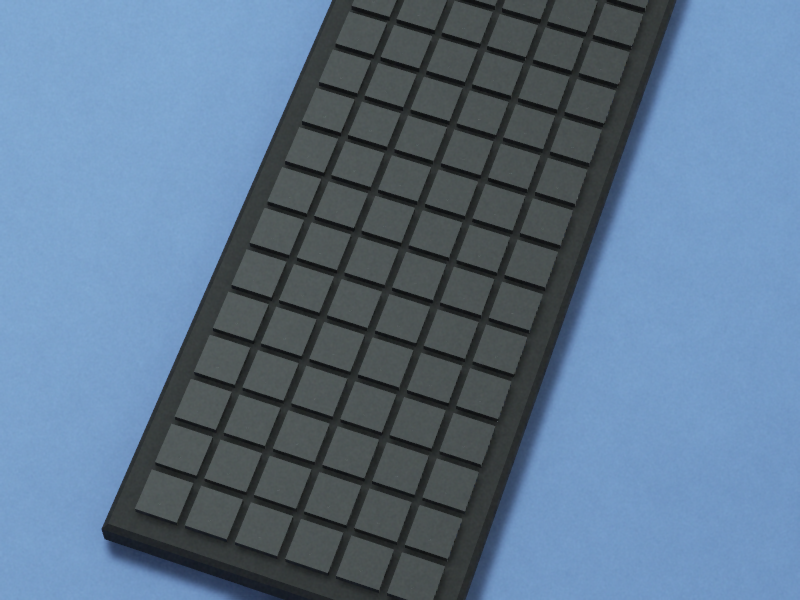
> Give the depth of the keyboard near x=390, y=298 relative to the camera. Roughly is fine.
839 mm
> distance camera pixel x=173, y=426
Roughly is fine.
814 mm
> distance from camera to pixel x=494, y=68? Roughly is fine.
885 mm
